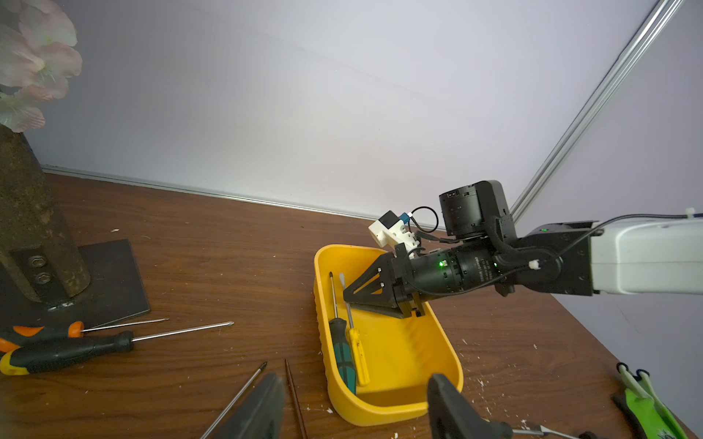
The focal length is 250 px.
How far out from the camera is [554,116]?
2.101 ft

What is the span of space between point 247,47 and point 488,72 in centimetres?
49.6

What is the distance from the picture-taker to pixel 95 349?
24.8 centimetres

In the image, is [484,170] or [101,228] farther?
[484,170]

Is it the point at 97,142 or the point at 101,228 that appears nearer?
the point at 101,228

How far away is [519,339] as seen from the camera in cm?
48.0

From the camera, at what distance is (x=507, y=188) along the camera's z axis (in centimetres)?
75.1

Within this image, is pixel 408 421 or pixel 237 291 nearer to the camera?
pixel 408 421

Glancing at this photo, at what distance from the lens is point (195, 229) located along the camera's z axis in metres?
0.431

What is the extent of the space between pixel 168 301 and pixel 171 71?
380 millimetres

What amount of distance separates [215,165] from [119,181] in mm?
178

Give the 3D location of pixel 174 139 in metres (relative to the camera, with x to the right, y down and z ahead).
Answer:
(-0.355, -0.183, 0.495)

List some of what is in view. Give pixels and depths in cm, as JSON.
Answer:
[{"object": "green-handled screwdriver", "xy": [345, 361], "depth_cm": 29.2}]

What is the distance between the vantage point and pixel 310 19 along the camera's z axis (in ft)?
1.408

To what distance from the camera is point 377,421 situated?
0.831 feet

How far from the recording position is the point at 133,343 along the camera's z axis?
269mm

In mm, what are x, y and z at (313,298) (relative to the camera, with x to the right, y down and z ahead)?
(-61, 93, 396)

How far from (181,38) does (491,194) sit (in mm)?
533
